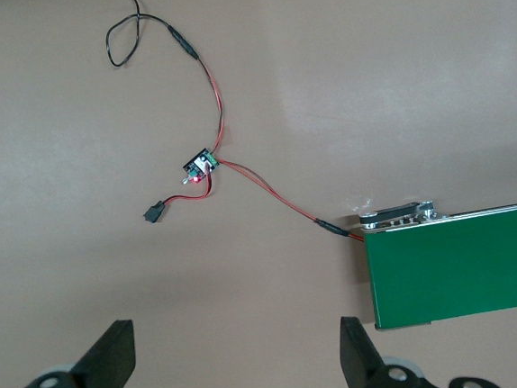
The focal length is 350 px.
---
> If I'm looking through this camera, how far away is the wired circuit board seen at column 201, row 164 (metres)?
0.564
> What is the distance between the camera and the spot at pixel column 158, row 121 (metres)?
0.568
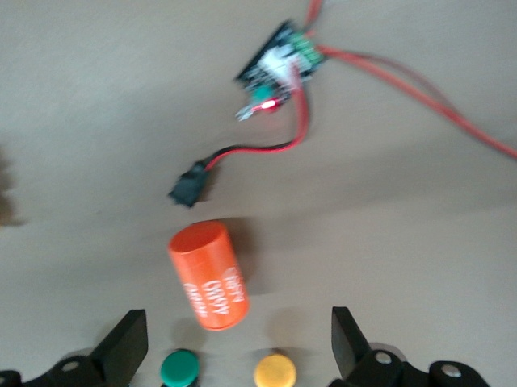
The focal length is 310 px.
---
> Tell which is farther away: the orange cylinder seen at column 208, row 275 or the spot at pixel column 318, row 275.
spot at pixel column 318, row 275
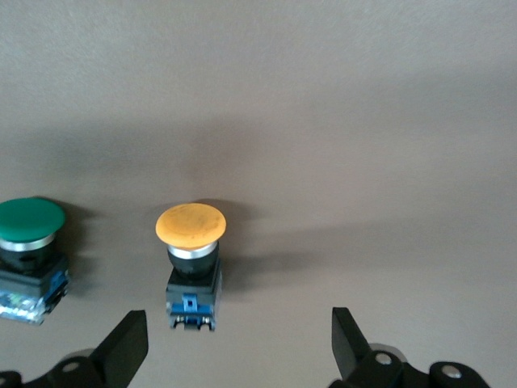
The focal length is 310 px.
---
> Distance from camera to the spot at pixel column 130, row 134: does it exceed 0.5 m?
no
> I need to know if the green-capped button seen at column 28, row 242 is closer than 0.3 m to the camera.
yes
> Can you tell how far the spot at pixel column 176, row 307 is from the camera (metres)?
0.192
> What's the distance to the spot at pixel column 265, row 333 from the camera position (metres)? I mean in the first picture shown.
0.596
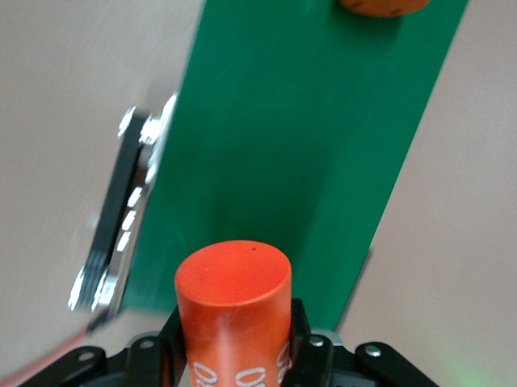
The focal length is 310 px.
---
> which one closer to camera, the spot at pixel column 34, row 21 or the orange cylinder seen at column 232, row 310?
orange cylinder seen at column 232, row 310
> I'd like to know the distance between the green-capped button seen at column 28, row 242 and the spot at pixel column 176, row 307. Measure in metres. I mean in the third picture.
0.093
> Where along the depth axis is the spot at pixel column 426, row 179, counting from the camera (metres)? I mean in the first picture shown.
0.573
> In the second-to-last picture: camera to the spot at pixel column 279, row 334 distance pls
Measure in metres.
0.245
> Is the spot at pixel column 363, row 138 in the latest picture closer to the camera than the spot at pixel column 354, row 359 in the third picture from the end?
no
